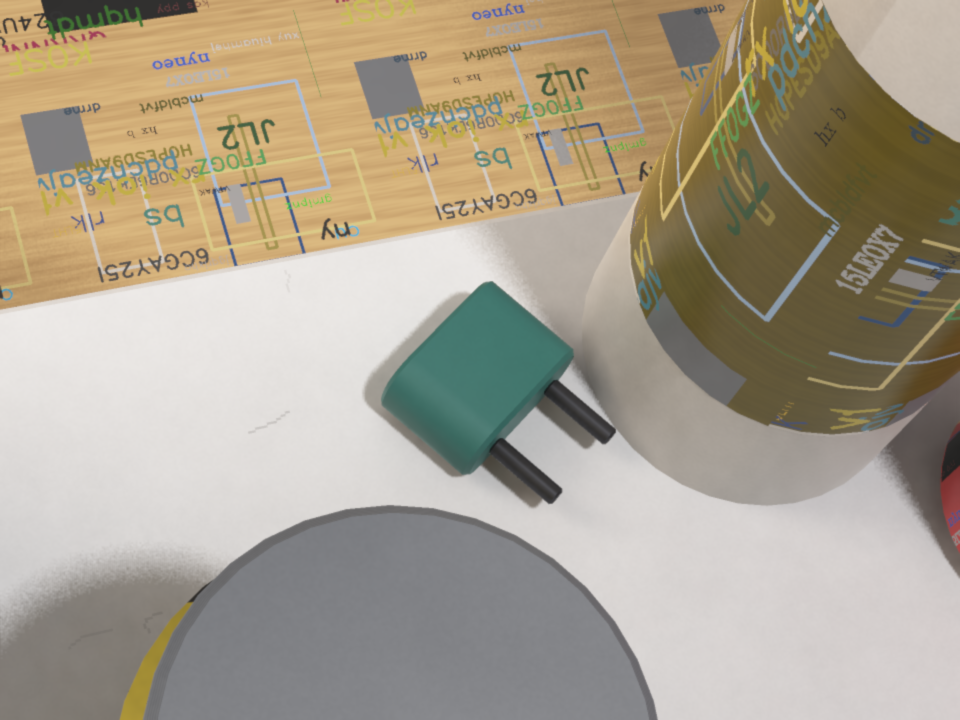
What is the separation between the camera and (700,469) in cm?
46.8

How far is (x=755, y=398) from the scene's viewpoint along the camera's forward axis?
434 millimetres

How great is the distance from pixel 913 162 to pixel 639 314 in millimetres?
105

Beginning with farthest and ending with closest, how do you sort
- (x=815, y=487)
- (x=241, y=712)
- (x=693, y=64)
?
(x=693, y=64), (x=815, y=487), (x=241, y=712)

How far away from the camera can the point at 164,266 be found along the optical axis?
47.17 inches

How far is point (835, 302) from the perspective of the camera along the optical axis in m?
0.394

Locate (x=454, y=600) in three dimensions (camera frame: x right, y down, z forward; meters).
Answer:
(-0.004, 0.036, 0.323)

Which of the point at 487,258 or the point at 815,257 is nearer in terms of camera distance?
the point at 815,257

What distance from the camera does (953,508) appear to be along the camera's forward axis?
47.6cm

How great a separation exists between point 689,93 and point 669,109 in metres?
0.018

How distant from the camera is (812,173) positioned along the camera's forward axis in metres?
0.371

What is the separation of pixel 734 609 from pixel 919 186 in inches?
5.45

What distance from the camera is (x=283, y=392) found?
0.466m

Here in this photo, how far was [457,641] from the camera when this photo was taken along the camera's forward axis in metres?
0.321

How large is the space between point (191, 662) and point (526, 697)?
4.9 centimetres

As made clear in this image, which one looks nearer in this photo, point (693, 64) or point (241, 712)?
point (241, 712)

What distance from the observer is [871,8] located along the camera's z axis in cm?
33.7

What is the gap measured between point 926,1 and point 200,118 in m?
0.947

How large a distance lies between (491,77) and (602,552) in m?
0.854

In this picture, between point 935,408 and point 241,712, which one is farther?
point 935,408

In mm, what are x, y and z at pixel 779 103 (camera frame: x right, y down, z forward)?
(51, -44, 371)

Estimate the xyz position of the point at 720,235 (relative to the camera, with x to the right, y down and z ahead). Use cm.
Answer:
(4.5, -2.3, 40.5)

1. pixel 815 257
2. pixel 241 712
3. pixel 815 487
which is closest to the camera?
pixel 241 712
